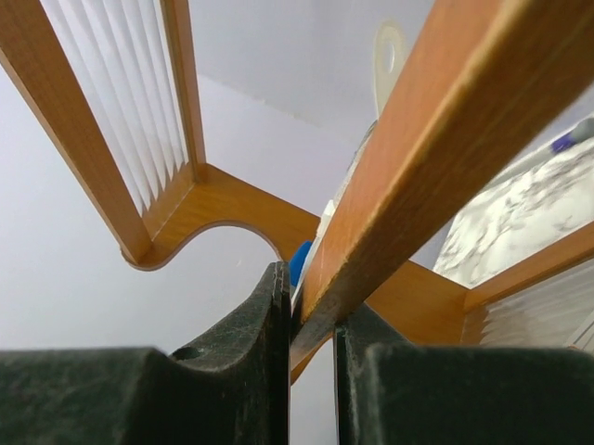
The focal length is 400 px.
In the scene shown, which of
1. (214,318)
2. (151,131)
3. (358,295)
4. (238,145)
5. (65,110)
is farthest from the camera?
(238,145)

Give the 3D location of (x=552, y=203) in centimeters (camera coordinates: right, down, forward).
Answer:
(22.0, -1.6, 32.8)

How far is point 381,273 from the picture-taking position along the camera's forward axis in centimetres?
7.2

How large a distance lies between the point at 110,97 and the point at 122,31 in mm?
36

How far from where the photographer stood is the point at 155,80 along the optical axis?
263 mm

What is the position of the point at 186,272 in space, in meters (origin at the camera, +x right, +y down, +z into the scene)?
(-0.162, 0.073, 0.608)

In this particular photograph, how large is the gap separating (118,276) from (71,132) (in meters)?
0.43

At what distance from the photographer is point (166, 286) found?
604mm

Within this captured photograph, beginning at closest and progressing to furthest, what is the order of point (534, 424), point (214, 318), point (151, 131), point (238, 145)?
point (534, 424) < point (151, 131) < point (214, 318) < point (238, 145)

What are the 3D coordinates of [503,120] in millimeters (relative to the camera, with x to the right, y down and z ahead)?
(21, -10, 39)

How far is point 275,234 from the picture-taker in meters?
0.34

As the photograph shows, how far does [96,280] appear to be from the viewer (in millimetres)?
605

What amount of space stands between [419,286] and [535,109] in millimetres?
338

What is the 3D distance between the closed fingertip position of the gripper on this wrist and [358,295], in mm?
67

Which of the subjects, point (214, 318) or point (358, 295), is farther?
point (214, 318)

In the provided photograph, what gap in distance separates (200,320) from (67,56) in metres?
0.46

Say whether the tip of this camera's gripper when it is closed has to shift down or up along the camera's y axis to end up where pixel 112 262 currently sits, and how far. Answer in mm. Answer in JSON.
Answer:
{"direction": "down", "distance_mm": 40}

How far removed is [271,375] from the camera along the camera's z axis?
0.08 m

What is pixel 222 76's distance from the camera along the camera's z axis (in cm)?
64.6

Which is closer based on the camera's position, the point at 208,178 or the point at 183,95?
the point at 183,95

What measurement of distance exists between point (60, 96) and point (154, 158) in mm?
98

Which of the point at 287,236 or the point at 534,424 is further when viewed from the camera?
the point at 287,236

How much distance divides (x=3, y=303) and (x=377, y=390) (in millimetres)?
714

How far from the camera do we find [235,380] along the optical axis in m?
0.05

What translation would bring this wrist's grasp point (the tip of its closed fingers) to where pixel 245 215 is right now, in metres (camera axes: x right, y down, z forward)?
(-0.051, -0.026, 0.202)

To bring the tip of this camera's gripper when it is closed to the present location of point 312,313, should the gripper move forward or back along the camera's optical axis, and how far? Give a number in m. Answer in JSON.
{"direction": "back", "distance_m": 0.056}

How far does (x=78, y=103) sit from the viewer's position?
214 millimetres
